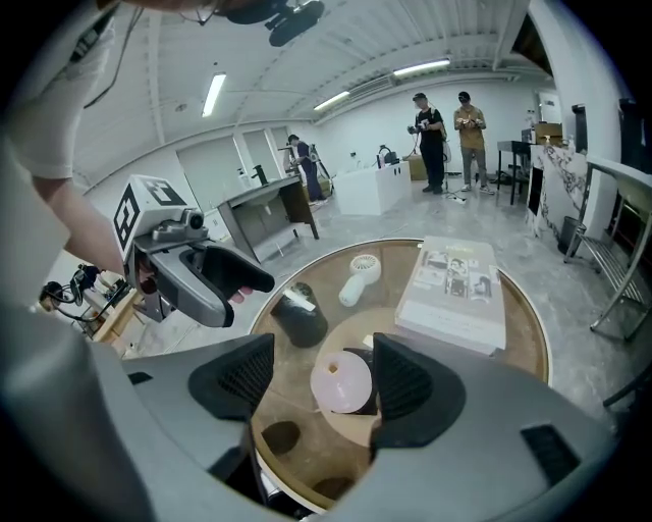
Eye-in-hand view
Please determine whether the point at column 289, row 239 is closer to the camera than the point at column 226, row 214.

no

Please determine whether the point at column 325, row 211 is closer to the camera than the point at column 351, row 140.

yes

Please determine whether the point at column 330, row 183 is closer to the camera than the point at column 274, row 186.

no

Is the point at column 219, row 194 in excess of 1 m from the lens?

yes

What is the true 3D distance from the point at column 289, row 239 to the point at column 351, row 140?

Going straight from the point at column 289, row 239 to the point at column 351, row 140 covers 4.66 m.

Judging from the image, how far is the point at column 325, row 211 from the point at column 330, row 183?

The straight-line distance between the point at column 325, row 211 and the point at column 330, row 183 is 1.89 m.

